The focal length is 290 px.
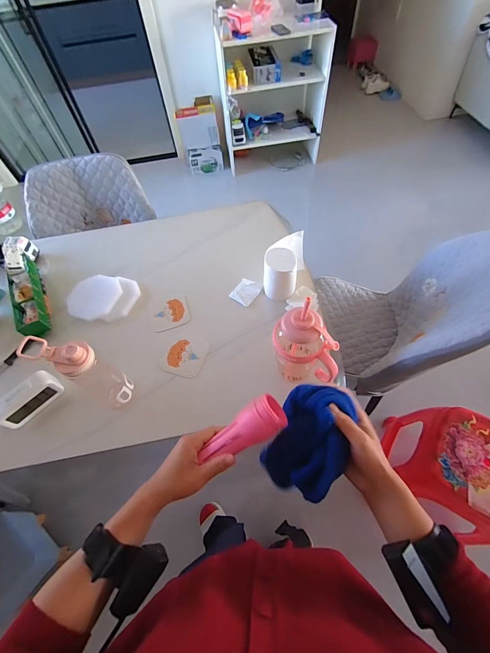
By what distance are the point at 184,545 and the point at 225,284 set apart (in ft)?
3.333

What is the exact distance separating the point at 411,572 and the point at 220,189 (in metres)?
2.545

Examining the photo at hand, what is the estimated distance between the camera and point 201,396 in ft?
2.448

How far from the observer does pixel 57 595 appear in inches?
12.33

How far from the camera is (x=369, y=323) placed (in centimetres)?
107.8

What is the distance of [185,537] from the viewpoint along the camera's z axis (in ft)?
3.718

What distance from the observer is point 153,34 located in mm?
1849

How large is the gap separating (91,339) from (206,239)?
0.465m

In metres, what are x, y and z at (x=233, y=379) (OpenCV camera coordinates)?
(-0.031, 0.139, 0.768)

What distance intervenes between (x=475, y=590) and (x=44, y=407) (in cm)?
84.7

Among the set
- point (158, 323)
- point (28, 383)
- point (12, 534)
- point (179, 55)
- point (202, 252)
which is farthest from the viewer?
point (179, 55)

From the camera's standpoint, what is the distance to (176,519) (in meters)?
1.182

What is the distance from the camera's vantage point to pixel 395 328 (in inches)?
42.70

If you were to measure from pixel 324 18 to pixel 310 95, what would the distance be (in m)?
0.440

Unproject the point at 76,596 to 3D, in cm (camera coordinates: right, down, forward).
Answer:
(-18.4, 29.5, 31.9)

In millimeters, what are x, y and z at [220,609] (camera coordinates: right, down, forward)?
(-24, 282, 290)

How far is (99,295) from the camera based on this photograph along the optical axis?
0.840 m

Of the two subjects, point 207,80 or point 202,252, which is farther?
point 207,80

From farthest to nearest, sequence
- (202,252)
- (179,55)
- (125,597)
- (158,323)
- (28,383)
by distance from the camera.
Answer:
(179,55) > (202,252) > (158,323) > (28,383) > (125,597)

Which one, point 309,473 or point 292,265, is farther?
point 292,265

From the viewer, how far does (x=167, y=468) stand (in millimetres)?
372

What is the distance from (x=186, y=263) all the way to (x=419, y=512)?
82.0 cm

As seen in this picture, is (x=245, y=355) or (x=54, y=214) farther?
(x=54, y=214)
